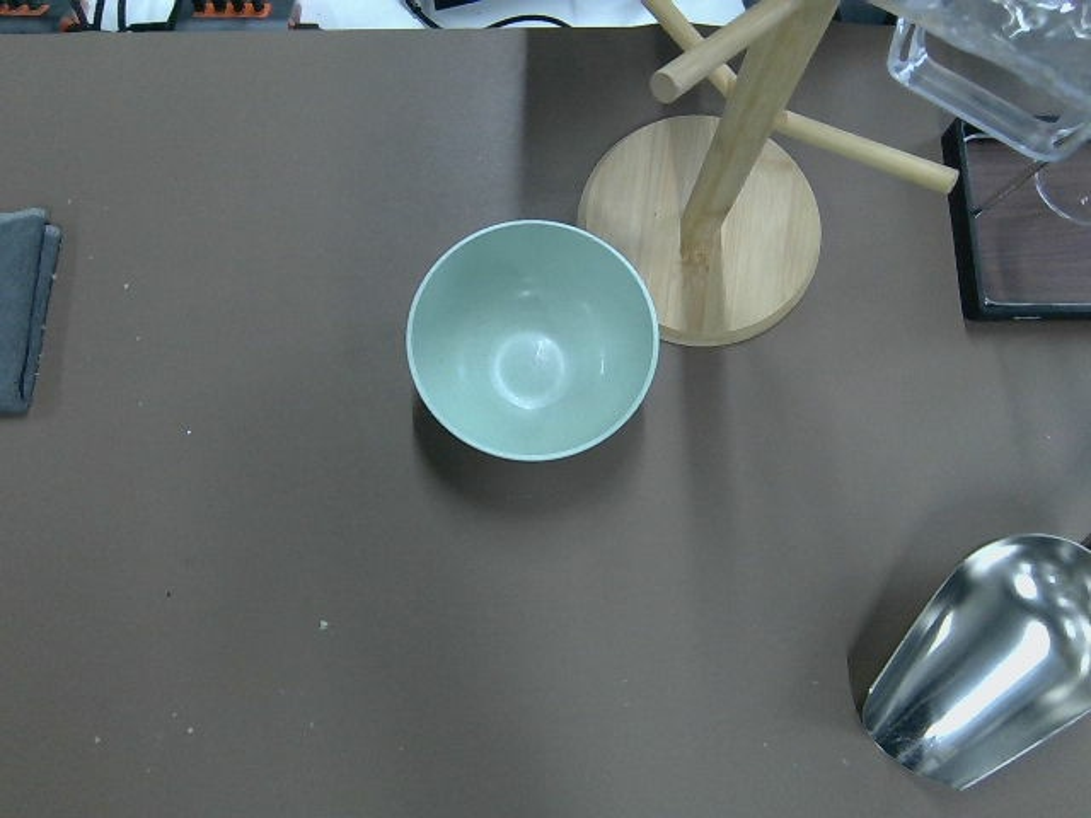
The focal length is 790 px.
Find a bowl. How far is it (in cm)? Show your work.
Location: (531, 339)
Edges: (406, 340), (658, 340)
Span in pixels = 658 - 406 = 252 px
Physical span ≈ 13.5 cm
Depth = focal length * physical span / span in pixels = 790 * 13.5 / 252 = 42.3 cm
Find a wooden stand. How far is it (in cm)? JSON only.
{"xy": [750, 254], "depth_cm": 48.2}
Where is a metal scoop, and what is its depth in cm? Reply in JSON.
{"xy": [989, 655], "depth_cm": 42.7}
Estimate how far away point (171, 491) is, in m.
0.456
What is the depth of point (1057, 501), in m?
0.463
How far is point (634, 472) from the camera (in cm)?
46.2
